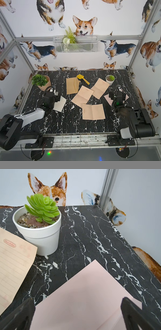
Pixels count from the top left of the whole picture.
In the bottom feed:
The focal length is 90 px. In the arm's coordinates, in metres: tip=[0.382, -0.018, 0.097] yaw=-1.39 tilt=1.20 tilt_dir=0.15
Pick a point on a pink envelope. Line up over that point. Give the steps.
Pink envelope: at (78, 291)
Going straight down, the gripper lands at: (74, 316)
Offset right in the image ≈ 0.008 m
Offset up in the image ≈ 0.039 m
Image right, in the arm's axes = (cos(yaw), sin(yaw)) = (cos(-1.39), sin(-1.39)) = (0.180, -0.984)
Image up, in the arm's axes = (-sin(yaw), cos(yaw)) = (0.984, 0.180)
Move = offset right × image right + offset up × image up = 0.008 × (0.180, -0.984) + 0.039 × (0.984, 0.180) = (0.040, -0.001) m
Target = tip + move = (0.382, -0.018) + (0.040, -0.001) = (0.422, -0.019) m
Length of the move = √(0.040² + (-0.001)²) = 0.040 m
Lined up before moving (within 0.02 m)? 0.040 ≥ 0.02, so no
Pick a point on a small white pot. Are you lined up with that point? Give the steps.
Small white pot: at (39, 238)
Going straight down, the gripper lands at: (74, 316)
Offset right in the image ≈ -0.074 m
Offset up in the image ≈ 0.103 m
Image right, in the arm's axes = (cos(yaw), sin(yaw)) = (cos(-1.39), sin(-1.39)) = (0.180, -0.984)
Image up, in the arm's axes = (-sin(yaw), cos(yaw)) = (0.984, 0.180)
Move = offset right × image right + offset up × image up = -0.074 × (0.180, -0.984) + 0.103 × (0.984, 0.180) = (0.088, 0.091) m
Target = tip + move = (0.382, -0.018) + (0.088, 0.091) = (0.470, 0.073) m
Length of the move = √(0.088² + 0.091²) = 0.127 m
Lined up (within 0.02 m)? 0.127 ≥ 0.02, so no
